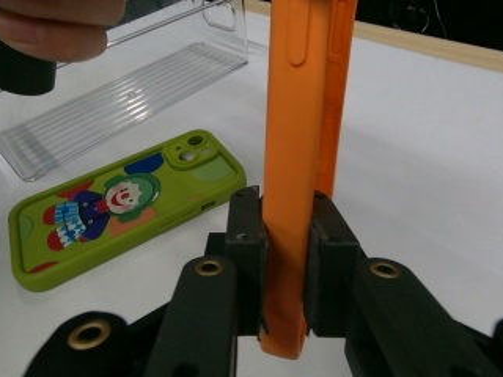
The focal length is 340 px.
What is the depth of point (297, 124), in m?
0.075
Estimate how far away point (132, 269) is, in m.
0.201
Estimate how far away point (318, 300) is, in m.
0.077
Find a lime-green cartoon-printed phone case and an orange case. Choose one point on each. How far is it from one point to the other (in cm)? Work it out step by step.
Lime-green cartoon-printed phone case: at (80, 223), depth ≈ 21.6 cm
Orange case: at (312, 22), depth ≈ 6.7 cm
Difference in the image plane ≈ 12.9 cm
Depth difference = 21.6 - 6.7 = 14.9 cm
Straight-line distance = √(difference in the image plane² + depth difference²) = √(12.9² + 14.9²) = 19.7 cm
